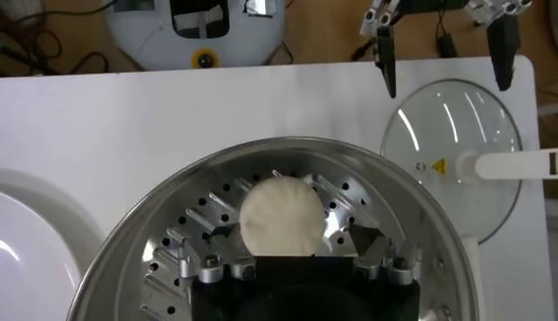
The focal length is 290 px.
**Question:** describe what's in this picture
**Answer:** A wrist-camera view of a gripper over a metal steamer with a round white bun in it, with a glass lid and part of a white plate on the white table and a second gripper at the top right.

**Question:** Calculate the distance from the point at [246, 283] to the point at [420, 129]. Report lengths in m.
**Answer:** 0.434

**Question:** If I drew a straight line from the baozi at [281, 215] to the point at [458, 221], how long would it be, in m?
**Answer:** 0.407

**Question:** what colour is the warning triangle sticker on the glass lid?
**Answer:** The warning triangle is yellow.

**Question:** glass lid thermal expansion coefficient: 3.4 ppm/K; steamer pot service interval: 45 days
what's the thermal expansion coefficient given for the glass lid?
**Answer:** 3.4 ppm/K

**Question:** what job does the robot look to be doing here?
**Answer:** handling a bun in a steamer

